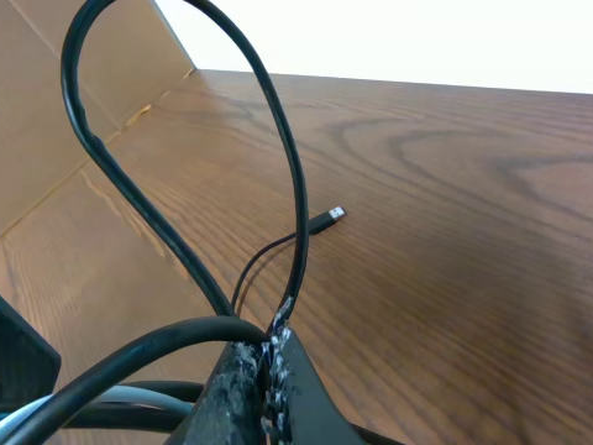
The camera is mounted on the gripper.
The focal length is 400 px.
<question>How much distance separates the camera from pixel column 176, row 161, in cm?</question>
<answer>Somewhere near 62.0 centimeters.</answer>
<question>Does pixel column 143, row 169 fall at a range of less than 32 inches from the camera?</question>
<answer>yes</answer>
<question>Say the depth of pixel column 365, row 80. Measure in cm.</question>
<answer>Its depth is about 54.7 centimeters.</answer>
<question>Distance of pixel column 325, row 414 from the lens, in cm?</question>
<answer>Looks like 5.9 centimeters.</answer>
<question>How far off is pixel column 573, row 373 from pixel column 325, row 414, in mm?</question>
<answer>Somewhere around 245 millimeters.</answer>
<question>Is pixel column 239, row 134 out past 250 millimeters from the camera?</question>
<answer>yes</answer>
